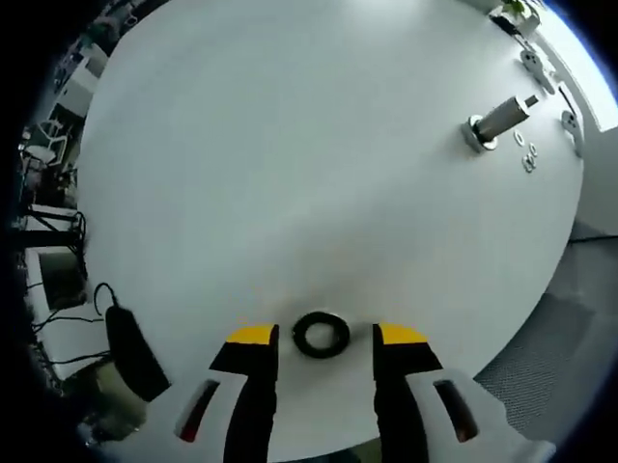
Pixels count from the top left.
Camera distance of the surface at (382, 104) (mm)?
137 mm
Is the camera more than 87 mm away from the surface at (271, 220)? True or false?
True
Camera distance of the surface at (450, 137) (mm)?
139 mm
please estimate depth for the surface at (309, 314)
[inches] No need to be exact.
5 in
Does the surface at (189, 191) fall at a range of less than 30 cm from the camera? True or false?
True
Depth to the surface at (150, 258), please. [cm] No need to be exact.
13 cm
